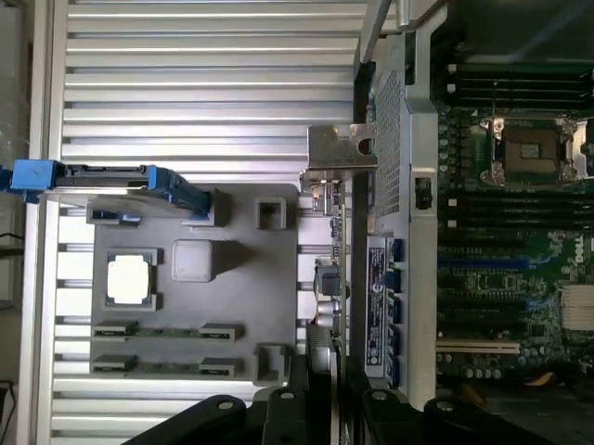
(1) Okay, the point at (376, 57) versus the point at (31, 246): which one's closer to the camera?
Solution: The point at (376, 57)
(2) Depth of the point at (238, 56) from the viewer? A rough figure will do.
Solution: 16 in
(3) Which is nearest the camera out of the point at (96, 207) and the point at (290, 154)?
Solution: The point at (96, 207)
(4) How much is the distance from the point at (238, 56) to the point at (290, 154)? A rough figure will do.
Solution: 5 in
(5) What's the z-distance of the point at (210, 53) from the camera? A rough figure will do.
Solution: 16 in
